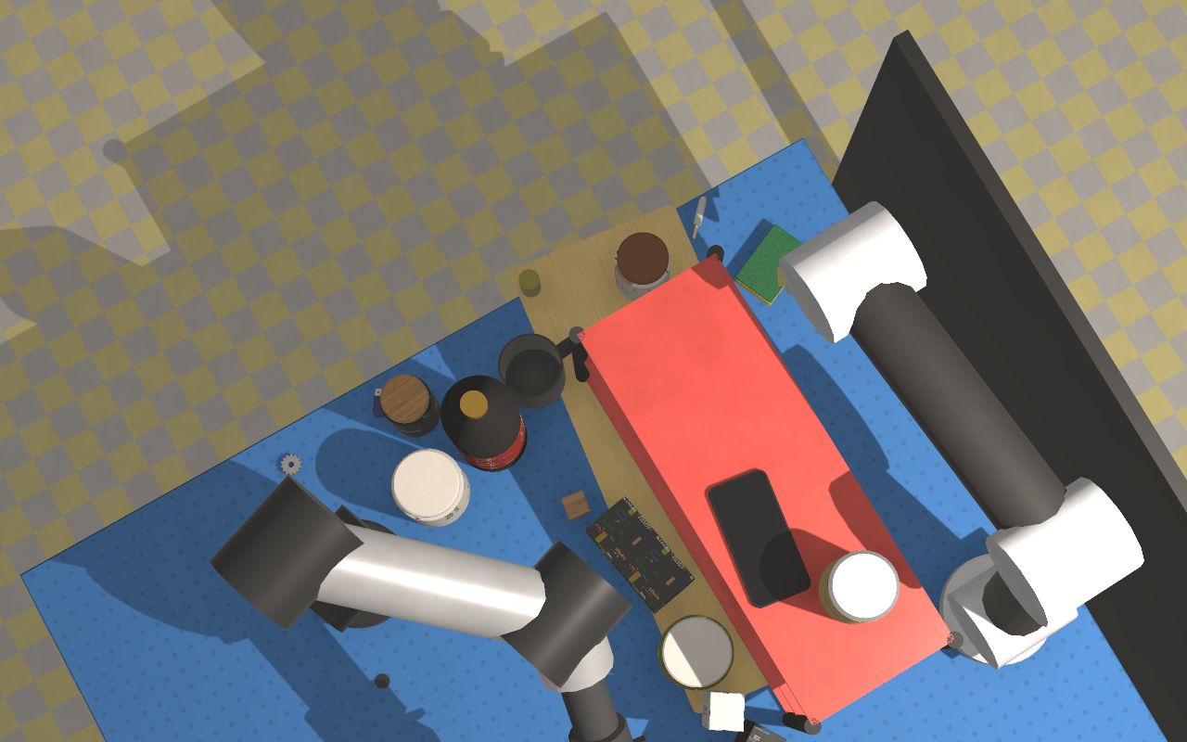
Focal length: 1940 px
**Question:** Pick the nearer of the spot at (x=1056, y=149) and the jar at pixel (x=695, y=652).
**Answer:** The jar at pixel (x=695, y=652)

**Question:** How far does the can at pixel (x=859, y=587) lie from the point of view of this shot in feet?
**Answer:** 6.6 feet

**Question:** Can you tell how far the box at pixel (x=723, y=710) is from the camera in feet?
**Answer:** 7.2 feet

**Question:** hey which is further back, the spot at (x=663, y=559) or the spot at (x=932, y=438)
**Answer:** The spot at (x=663, y=559)

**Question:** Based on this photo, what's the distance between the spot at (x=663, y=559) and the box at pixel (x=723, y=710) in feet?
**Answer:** 0.7 feet

